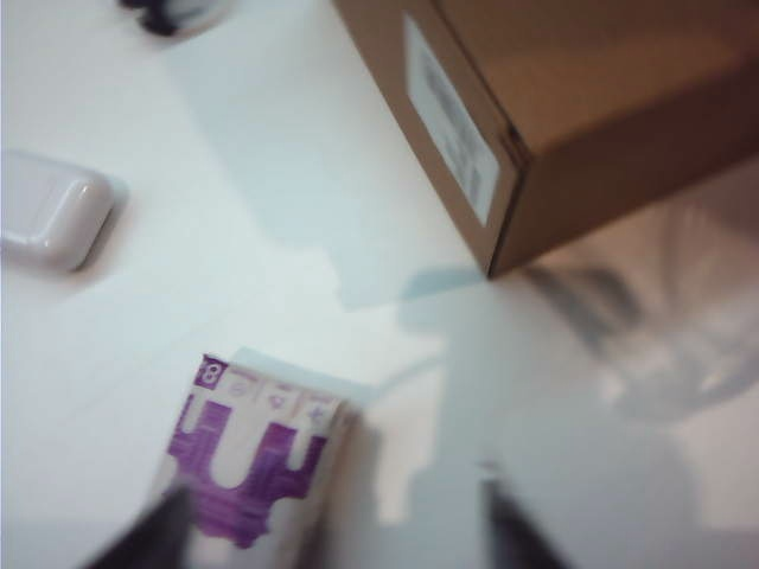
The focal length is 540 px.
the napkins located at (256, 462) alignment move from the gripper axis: Left by 31mm; down by 45mm
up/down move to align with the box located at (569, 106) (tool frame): Up by 54mm
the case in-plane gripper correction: Left by 127mm; up by 1mm
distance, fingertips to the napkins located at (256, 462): 74mm
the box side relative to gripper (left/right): Right
